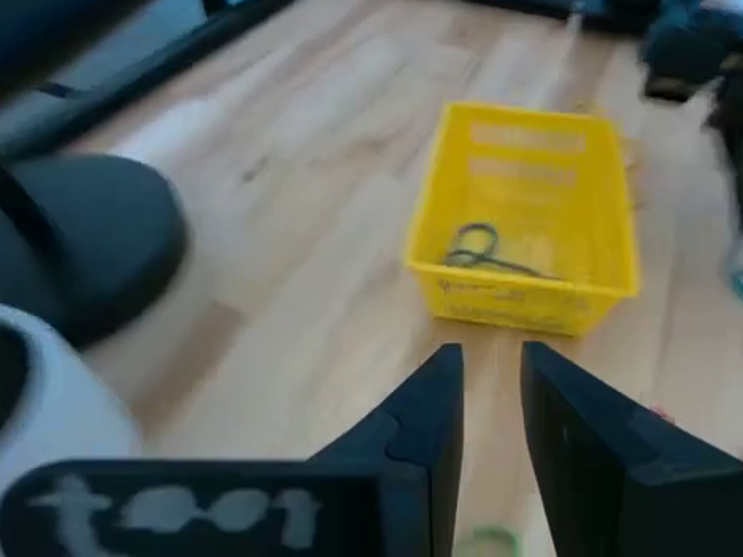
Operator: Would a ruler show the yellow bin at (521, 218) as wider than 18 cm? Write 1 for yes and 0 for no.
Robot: 0
